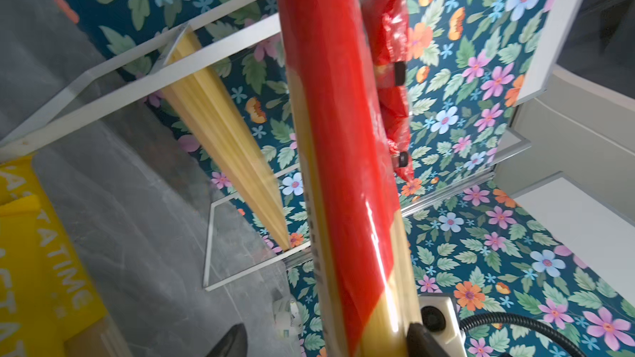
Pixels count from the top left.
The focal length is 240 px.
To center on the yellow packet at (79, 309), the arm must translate left.
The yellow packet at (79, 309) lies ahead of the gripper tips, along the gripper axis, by 7.8 cm.
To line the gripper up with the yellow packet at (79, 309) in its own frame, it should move 20.1 cm to the left and 7.2 cm down.
